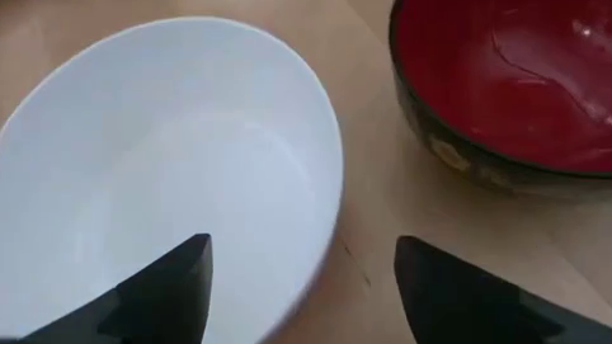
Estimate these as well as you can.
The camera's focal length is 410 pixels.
What's the camera's distance to point (x=326, y=57), in inches? A rough figure will do.
Answer:
I'd say 9 inches.
in the picture how much farther away point (x=447, y=48) is than point (x=278, y=315)
[inches] A rough figure will do.
Answer:
Approximately 2 inches.
distance camera point (x=334, y=83)
[inches] A rough figure will do.
Answer:
Depth: 9 inches.
Let me know the depth of point (x=472, y=86). [inches] A rough figure will do.
Answer:
Maybe 7 inches.
What's the camera depth reading for point (x=197, y=161), in inches? A rough figure will do.
Answer:
About 9 inches.
